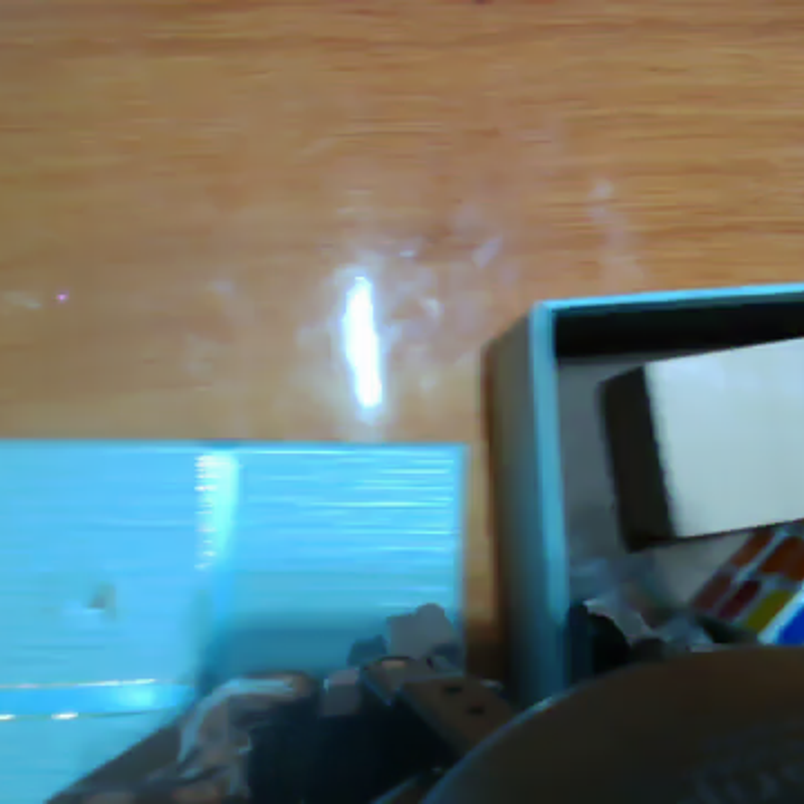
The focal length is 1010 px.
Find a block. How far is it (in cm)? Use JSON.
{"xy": [718, 416], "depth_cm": 25.7}
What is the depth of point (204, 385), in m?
0.327
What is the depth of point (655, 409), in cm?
25.8
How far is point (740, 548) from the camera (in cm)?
28.3
